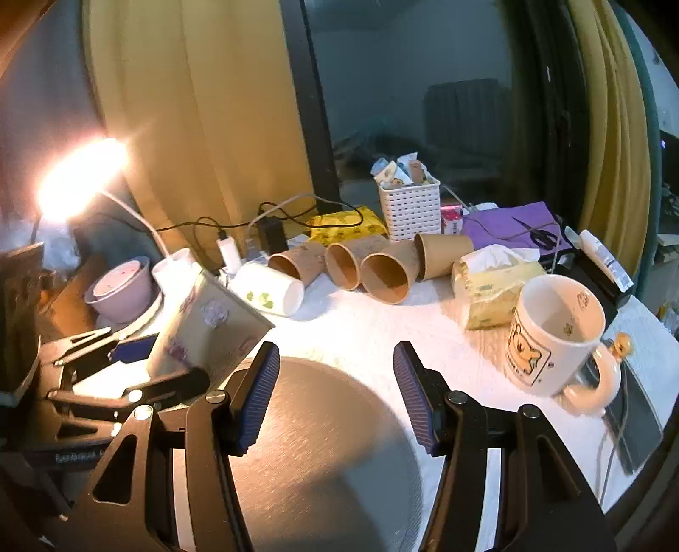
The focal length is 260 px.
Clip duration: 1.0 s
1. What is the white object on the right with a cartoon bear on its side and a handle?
It is a mug.
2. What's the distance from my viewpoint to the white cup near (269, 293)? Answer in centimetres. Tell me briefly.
About 33.8 cm.
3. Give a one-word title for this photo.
Tabletop
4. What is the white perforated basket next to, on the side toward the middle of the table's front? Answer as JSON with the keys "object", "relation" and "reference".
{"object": "white perforated basket", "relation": "next to", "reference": "brown paper cups"}
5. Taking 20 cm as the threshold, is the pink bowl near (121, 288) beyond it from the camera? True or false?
True
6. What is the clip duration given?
1.0 s
